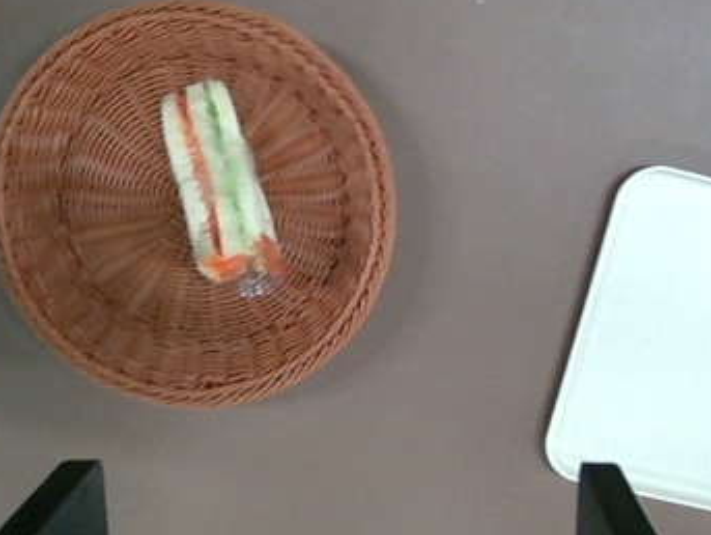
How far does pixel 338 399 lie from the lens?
0.66 m

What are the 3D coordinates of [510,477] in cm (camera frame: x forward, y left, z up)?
(67.0, -13.0, -17.3)

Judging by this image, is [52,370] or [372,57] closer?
[372,57]

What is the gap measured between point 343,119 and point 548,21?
0.570ft

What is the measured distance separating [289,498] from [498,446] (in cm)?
17.9

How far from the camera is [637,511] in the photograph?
125 millimetres

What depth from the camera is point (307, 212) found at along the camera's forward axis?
0.61 metres

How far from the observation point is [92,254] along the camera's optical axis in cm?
63.2

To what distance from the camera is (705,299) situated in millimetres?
624

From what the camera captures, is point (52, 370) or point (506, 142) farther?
point (52, 370)

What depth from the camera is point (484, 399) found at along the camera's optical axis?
65.6 cm

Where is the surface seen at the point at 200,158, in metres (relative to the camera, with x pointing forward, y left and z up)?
(0.552, 0.105, 0.075)

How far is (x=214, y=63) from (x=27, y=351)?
27.9cm

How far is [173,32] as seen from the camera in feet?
1.85

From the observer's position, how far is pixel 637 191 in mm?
607

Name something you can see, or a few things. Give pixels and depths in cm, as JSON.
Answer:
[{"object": "round reddish-brown basket", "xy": [92, 245], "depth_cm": 63.1}, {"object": "sandwich", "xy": [218, 181], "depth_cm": 53.4}]

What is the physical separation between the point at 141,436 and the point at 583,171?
415 millimetres
